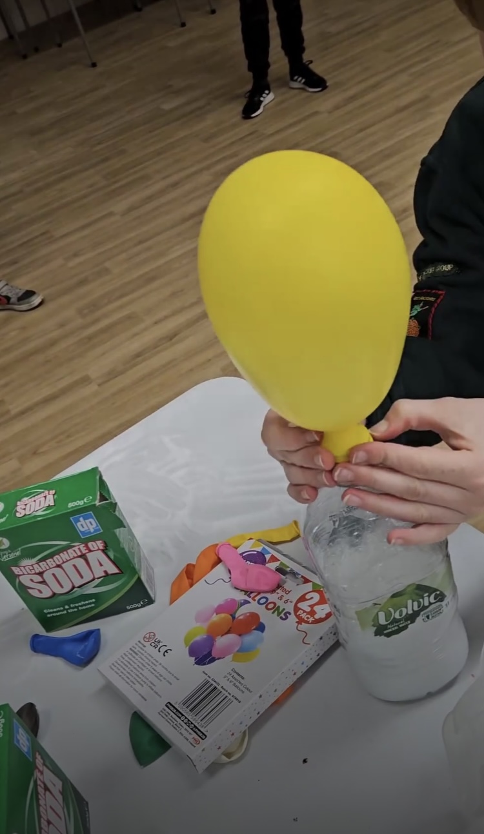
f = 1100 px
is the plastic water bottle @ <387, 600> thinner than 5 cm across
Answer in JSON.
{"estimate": false}

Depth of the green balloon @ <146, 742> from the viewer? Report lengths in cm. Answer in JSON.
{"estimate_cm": 84.4}

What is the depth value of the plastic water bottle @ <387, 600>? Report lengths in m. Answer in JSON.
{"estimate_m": 0.763}

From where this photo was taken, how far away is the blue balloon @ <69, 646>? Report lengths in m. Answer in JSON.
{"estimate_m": 0.924}

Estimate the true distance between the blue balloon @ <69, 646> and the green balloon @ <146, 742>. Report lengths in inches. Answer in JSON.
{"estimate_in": 4.8}

